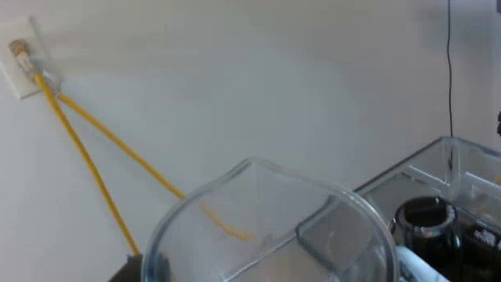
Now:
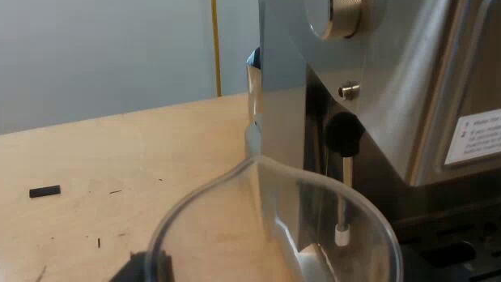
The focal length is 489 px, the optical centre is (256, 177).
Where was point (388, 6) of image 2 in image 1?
out of view
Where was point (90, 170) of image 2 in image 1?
out of view
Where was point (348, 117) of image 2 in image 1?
out of view
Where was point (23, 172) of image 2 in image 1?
out of view
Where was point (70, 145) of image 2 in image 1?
out of view
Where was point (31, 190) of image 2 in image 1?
out of view
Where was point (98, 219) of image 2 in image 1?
out of view
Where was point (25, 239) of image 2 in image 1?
out of view
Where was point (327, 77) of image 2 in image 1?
out of view
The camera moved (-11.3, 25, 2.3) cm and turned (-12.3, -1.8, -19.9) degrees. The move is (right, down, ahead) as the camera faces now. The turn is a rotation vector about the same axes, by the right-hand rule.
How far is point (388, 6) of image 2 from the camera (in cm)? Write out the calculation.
Same point in image 1: out of view, so can't triangulate
Estimated depth ≈ 19.8 cm
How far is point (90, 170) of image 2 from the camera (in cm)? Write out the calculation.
Same point in image 1: out of view, so can't triangulate
Estimated depth ≈ 55.7 cm
